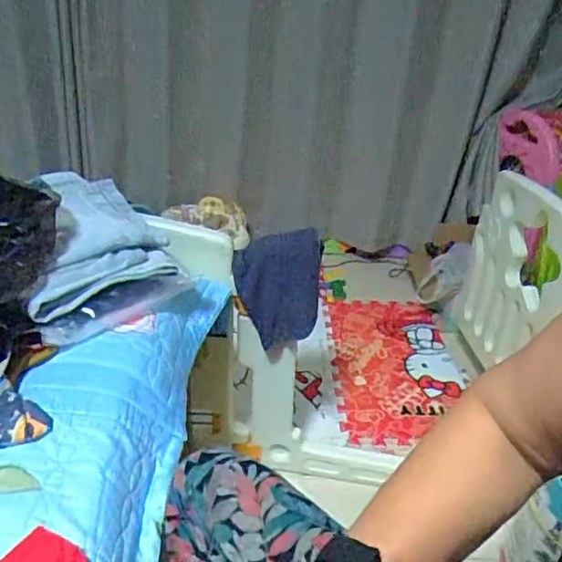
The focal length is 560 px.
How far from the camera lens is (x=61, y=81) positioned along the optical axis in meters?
1.601

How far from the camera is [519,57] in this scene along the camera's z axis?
6.573 ft

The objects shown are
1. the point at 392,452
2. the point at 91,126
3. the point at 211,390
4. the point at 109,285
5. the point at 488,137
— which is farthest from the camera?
the point at 488,137

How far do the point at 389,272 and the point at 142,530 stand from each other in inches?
64.53

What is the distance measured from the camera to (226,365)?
112.1cm

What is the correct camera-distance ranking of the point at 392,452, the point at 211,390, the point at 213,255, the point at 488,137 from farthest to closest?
the point at 488,137
the point at 392,452
the point at 211,390
the point at 213,255

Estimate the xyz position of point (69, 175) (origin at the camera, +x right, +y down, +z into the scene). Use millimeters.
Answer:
(-355, -177, 936)

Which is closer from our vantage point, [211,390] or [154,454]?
[154,454]

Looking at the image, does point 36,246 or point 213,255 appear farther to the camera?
point 213,255

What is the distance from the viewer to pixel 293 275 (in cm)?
99.2

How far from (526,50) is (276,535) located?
2066 mm

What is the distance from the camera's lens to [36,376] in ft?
2.196

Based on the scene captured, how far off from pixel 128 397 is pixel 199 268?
0.344m

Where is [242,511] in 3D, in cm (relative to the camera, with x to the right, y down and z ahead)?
(-3.7, 22.0, 53.0)

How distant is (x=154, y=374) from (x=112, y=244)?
0.200 m

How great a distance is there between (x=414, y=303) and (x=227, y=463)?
1.393 m

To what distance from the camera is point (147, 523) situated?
603 millimetres

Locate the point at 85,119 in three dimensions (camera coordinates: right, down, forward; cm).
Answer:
(-59.2, -49.0, 168.3)

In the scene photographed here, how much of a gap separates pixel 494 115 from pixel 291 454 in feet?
5.137

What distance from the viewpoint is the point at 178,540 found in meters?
0.575

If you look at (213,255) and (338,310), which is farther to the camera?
(338,310)

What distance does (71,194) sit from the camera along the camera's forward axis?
0.878m

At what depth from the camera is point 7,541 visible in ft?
1.615
